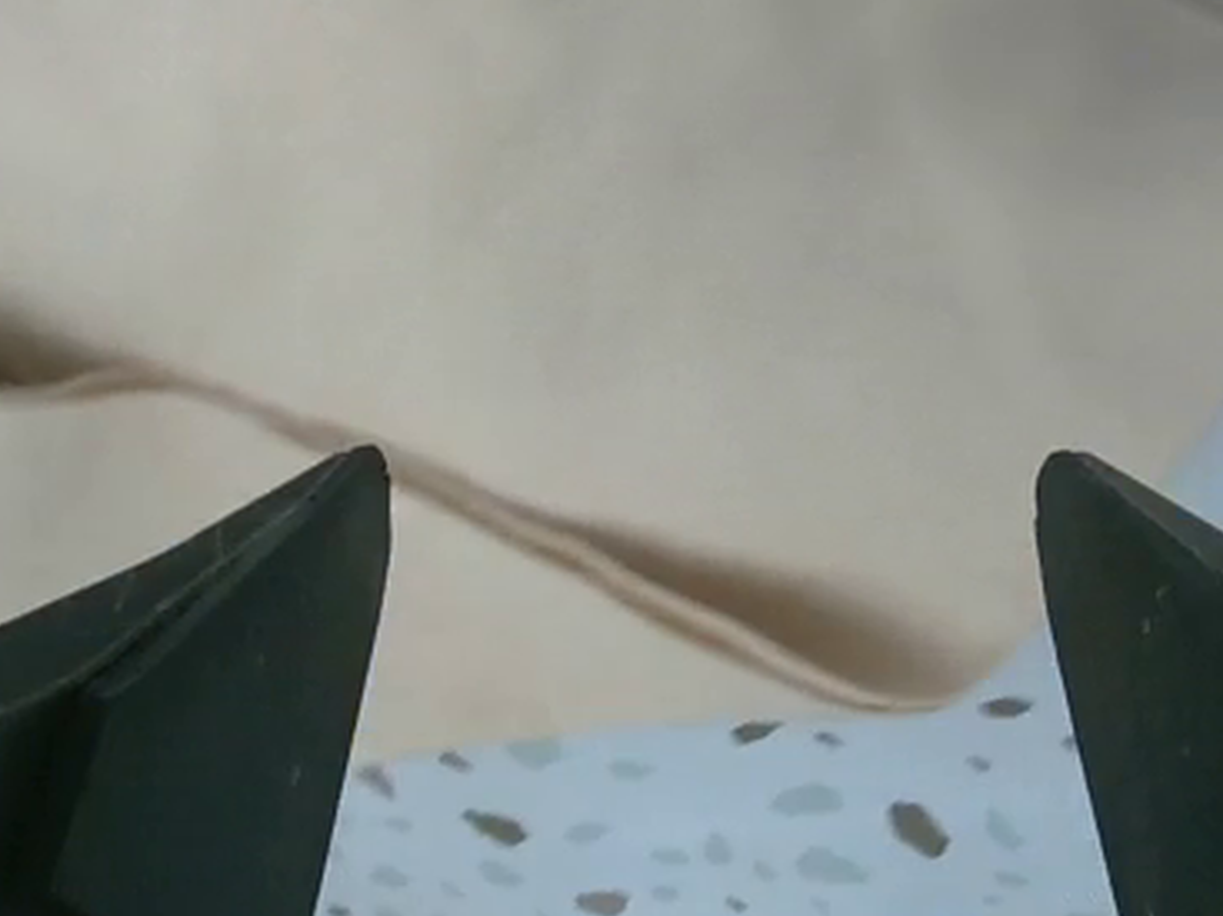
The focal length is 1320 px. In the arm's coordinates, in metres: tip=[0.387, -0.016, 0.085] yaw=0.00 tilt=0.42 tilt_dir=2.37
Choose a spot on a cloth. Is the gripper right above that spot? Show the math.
Cloth: at (308, 38)
Where the gripper would land: (866, 179)
Error right in the picture ~ -0.101 m
Error up in the picture ~ 0.012 m
Picture right, in the arm's axes = (cos(yaw), sin(yaw)) = (cos(0.00), sin(0.00)) = (1.000, 0.000)
Picture up, in the arm's axes = (-sin(yaw), cos(yaw)) = (0.000, 1.000)
Move = error right * picture right + error up * picture up = -0.101 * (1.000, 0.000) + 0.012 * (0.000, 1.000) = (-0.101, 0.012) m
Target = tip + move = (0.387, -0.016) + (-0.101, 0.012) = (0.286, -0.004) m
Length of the move = sqrt((-0.101)**2 + 0.012**2) = 0.102 m
Lined up (within 0.02 m)? 0.102 >= 0.02, so no
